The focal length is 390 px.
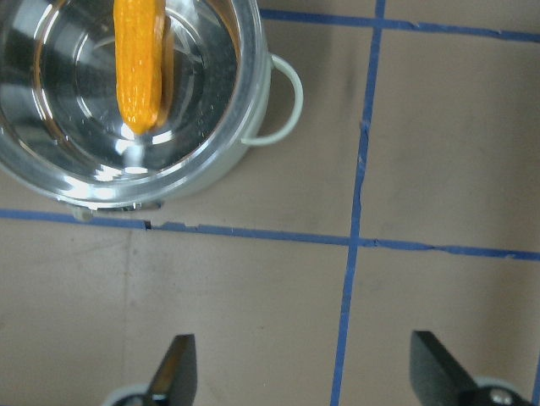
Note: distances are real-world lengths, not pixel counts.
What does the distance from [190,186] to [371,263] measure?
9.09 inches

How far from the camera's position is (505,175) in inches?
16.88

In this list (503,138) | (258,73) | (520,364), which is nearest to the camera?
(258,73)

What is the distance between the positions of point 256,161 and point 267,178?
23 mm

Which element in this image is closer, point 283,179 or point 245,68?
point 245,68

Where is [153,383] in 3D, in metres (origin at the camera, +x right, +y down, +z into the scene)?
(-0.034, 0.053, 0.115)

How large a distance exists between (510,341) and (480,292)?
7.0 centimetres

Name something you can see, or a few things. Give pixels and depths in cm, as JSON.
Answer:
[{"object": "pot", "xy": [198, 157], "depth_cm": 29.6}]

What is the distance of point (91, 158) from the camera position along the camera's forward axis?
1.193ft

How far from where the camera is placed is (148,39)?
1.109 feet

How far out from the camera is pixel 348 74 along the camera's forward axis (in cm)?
41.9

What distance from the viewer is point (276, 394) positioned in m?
0.46

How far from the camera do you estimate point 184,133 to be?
0.38 meters

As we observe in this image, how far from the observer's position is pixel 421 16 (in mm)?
412

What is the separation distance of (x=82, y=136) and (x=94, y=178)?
0.07m

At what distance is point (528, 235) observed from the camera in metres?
0.44

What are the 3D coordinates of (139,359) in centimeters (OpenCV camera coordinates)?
(-15.1, 18.1, 45.6)
